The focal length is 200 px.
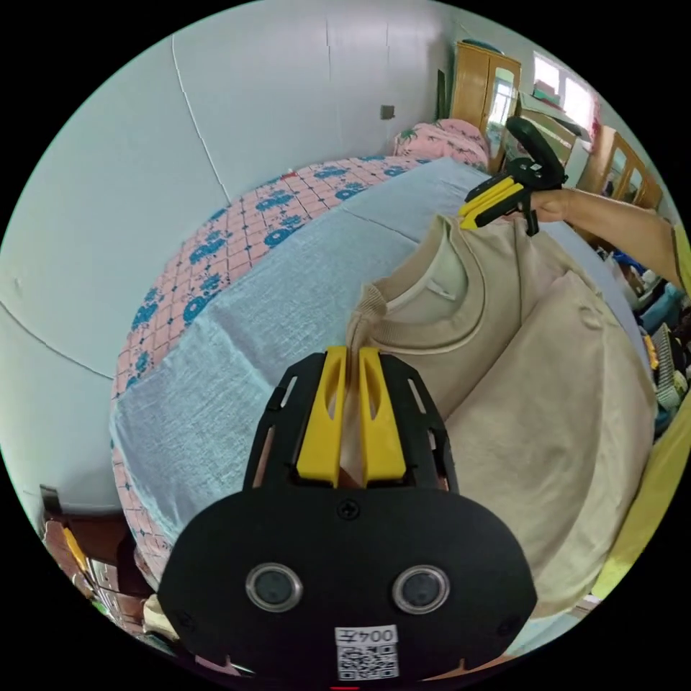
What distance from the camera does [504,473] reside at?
15.3 centimetres

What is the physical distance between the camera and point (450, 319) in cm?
23.1

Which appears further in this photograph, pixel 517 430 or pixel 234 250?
pixel 234 250

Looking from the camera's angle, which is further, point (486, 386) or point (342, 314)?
point (342, 314)

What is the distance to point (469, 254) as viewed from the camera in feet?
0.872

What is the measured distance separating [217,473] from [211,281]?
0.329m

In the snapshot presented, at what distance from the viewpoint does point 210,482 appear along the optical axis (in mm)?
188

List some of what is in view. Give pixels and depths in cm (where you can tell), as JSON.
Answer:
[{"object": "grey-blue sheet", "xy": [288, 303], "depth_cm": 27.5}, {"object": "beige long sleeve", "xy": [548, 373]}]

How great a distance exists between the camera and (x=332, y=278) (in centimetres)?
28.6

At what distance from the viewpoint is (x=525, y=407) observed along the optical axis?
0.581ft

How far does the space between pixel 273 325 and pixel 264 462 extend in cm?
22.4

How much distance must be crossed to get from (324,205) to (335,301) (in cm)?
28.6

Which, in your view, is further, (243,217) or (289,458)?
(243,217)

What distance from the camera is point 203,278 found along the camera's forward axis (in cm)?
33.2

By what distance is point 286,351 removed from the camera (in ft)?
0.808

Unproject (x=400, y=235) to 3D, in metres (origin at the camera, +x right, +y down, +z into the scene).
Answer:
(0.092, -0.201, 0.313)

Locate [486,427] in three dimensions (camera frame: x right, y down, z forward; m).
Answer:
(0.150, 0.084, 0.181)

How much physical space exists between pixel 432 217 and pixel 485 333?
26.6 centimetres
